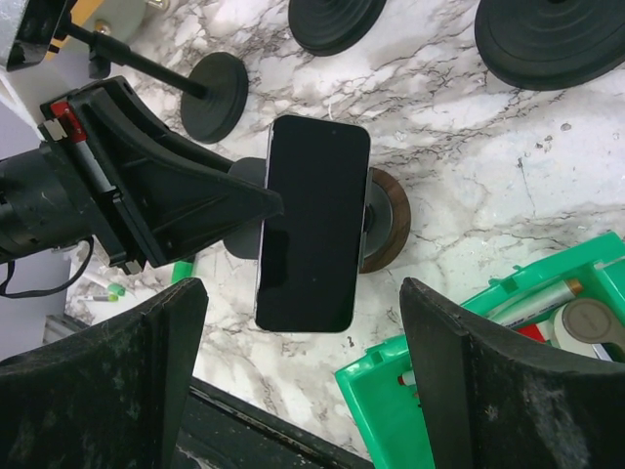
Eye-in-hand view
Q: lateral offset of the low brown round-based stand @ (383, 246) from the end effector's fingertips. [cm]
6.1 cm right
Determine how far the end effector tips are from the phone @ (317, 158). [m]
0.133 m
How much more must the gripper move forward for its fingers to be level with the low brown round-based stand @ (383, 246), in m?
0.112 m
